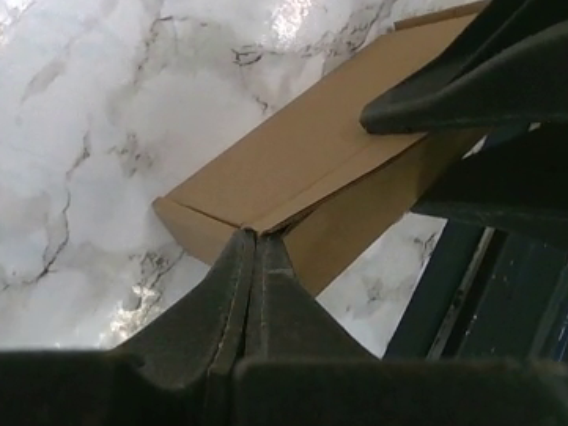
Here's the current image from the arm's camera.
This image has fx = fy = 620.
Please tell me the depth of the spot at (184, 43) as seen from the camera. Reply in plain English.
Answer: Looks like 9.2 inches.
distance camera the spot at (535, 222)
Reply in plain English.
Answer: It's 5.7 inches away.
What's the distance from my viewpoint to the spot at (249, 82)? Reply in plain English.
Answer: Looks like 9.7 inches.
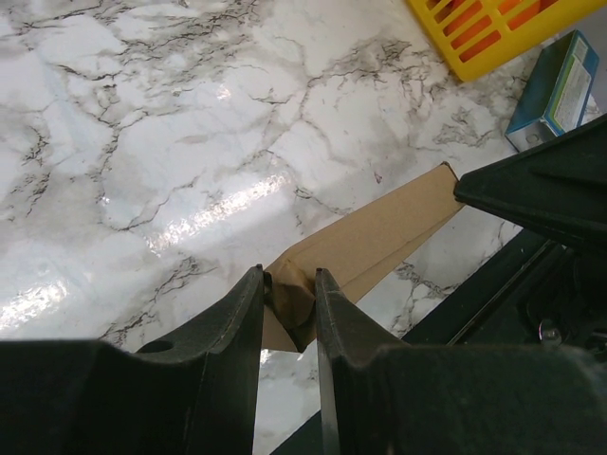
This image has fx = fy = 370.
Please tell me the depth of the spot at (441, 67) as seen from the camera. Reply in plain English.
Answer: Looks like 14.1 inches.
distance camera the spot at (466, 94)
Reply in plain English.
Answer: It's 14.5 inches away.
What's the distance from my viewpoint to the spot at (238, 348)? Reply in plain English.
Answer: Looks like 3.5 inches.
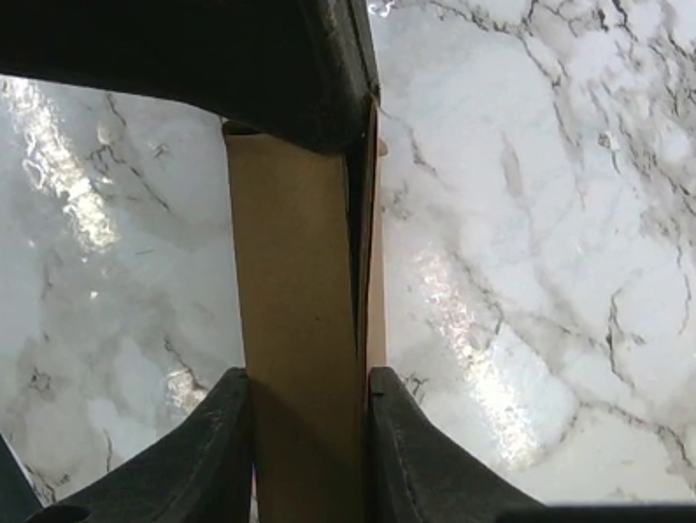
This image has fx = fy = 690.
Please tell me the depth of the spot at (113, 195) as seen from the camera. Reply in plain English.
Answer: Looks like 8.3 inches.
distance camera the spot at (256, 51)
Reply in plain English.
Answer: It's 3.7 inches away.
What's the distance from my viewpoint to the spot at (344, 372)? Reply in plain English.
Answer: Looks like 5.2 inches.
